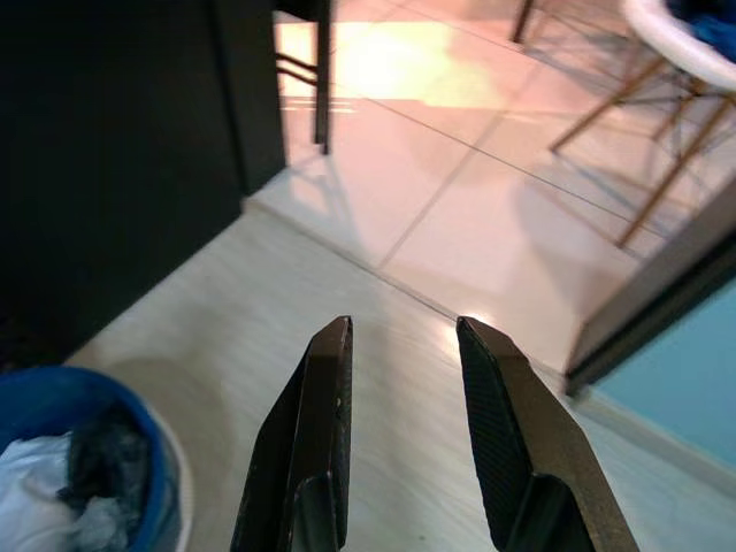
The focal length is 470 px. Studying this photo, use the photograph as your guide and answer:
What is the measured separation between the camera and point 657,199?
998 mm

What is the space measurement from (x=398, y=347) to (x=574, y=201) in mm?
604

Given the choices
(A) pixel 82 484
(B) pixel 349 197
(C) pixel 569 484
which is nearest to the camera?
(C) pixel 569 484

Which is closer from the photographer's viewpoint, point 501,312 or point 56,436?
point 56,436

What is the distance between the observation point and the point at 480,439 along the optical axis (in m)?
0.090

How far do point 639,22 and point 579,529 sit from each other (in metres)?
1.072

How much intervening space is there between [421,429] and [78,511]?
510 millimetres

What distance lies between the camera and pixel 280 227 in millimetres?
1027

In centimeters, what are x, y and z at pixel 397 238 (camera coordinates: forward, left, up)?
(104.4, -5.8, 6.6)

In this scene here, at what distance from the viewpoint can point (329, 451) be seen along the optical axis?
69mm

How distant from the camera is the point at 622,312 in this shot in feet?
2.544

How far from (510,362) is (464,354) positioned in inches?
0.80

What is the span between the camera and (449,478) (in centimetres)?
76.7

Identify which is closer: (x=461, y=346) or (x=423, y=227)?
(x=461, y=346)

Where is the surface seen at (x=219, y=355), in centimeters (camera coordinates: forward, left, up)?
(85.4, 28.2, -16.2)

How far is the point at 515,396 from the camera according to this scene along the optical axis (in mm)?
78

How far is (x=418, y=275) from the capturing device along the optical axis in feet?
3.255

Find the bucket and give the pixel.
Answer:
[51,390]
